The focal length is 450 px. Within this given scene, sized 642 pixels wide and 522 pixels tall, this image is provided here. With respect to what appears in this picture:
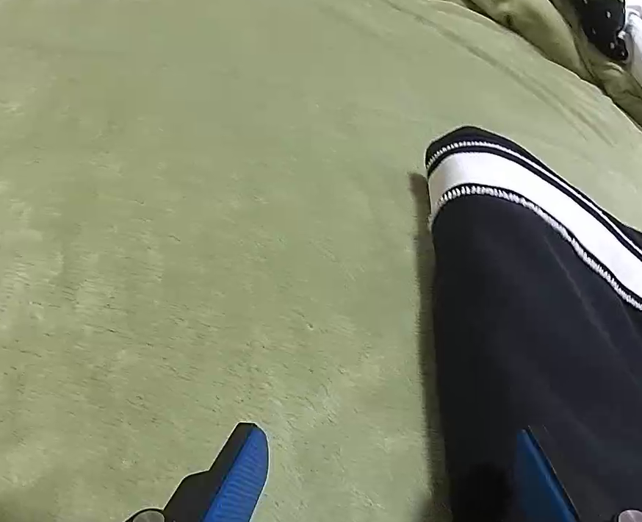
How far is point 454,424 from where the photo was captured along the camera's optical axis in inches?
5.84

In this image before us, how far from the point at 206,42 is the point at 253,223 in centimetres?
20.0

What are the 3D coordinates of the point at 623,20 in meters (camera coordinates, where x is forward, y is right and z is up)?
(0.577, 0.497, 0.444)

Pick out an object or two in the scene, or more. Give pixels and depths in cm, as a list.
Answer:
- green bed blanket (141, 187): 19.5 cm

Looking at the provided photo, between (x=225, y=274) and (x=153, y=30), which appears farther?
(x=153, y=30)

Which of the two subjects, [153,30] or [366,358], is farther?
[153,30]

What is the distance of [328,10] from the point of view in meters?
0.435

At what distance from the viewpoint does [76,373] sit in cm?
13.1

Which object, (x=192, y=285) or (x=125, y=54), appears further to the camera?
(x=125, y=54)

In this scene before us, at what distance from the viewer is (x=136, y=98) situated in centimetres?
24.1

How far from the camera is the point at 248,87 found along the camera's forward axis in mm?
277

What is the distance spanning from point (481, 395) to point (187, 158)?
17.2 centimetres

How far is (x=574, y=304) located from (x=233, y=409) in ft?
0.496

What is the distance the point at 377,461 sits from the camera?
0.456ft

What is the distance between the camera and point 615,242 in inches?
9.02

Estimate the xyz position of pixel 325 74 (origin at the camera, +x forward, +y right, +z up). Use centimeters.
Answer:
(31.8, -0.1, 13.9)

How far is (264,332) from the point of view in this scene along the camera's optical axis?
6.33 inches

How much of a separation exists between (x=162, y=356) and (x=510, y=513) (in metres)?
0.125
